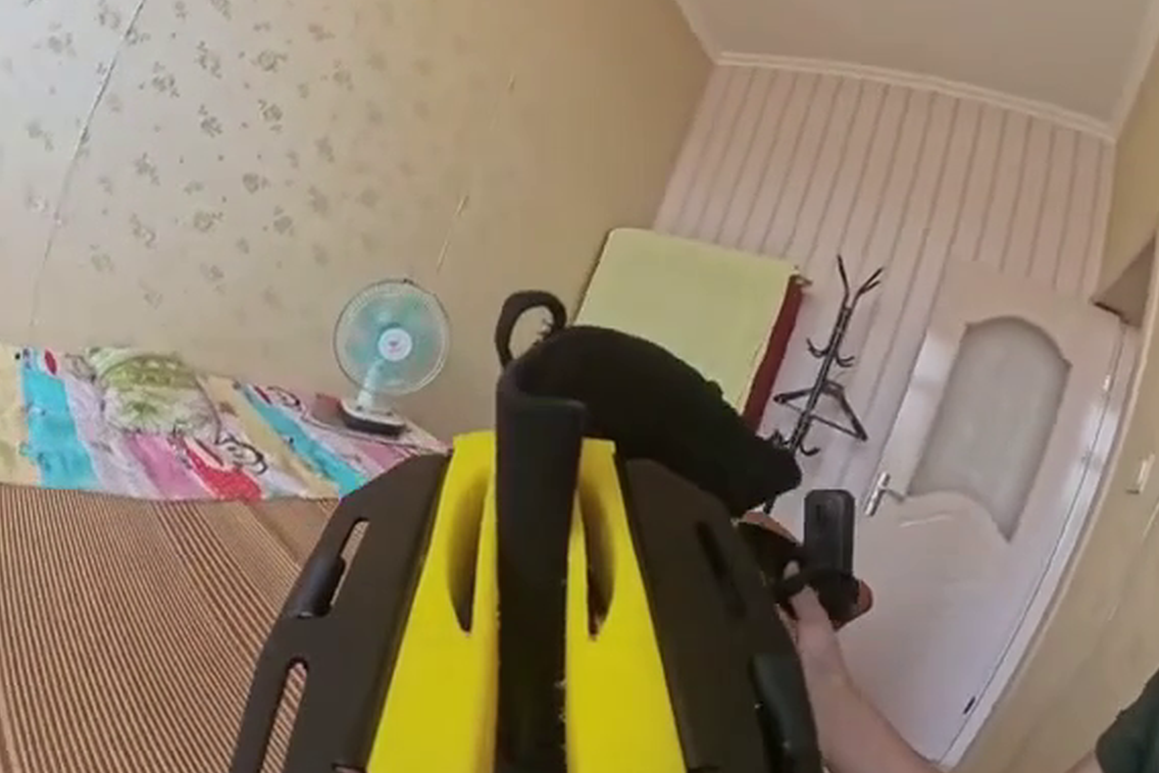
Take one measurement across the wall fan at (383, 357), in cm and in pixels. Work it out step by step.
Physical span ≈ 40.1 cm
Edges: (337, 357), (445, 357)
Apparent span = 445 − 337 = 108 px
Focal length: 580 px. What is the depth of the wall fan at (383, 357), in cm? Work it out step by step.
Depth = focal length × physical span / apparent span = 580 × 40.1 / 108 = 215.4 cm
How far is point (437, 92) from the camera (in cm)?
209.5
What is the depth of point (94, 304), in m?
1.467
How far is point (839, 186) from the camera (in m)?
2.856
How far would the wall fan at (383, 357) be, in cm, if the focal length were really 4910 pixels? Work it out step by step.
Depth = focal length × physical span / apparent span = 4910 × 40.1 / 108 = 1823.1 cm
